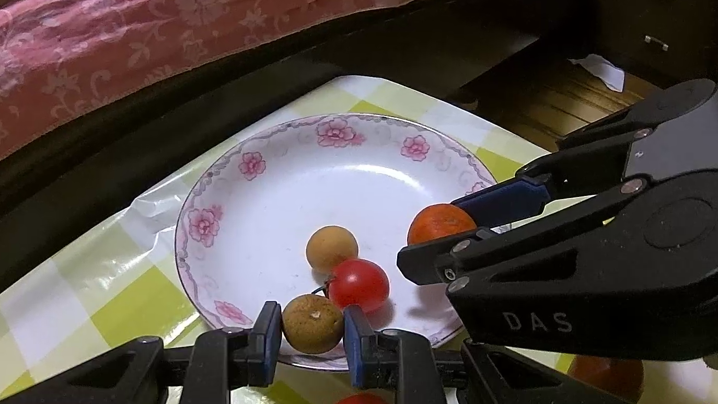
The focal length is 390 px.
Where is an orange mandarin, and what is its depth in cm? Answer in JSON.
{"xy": [439, 223], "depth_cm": 16.0}
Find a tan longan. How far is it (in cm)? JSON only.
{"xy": [332, 249], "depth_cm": 19.3}
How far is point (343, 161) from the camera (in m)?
0.26
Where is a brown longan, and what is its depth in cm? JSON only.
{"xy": [312, 323], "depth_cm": 13.7}
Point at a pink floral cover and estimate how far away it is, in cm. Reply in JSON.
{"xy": [153, 6], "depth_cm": 22.6}
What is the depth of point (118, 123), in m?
0.25
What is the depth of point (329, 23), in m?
0.33
